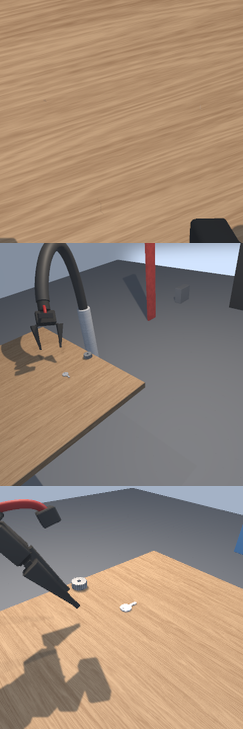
real distance the spot at pixel (x=224, y=94) to the spot at pixel (x=2, y=115) (cm):
10.9
real distance the spot at pixel (x=104, y=232) to the spot at pixel (x=104, y=46) (cm):
8.8
real distance the spot at pixel (x=107, y=218) to the spot at pixel (x=230, y=167) (cm):
6.5
sensor-to-spot at pixel (x=2, y=115) distance (cm):
22.5
the spot at pixel (x=107, y=218) depth estimate (cm):
22.4
the spot at pixel (x=230, y=167) z distance from camera (cm):
25.0
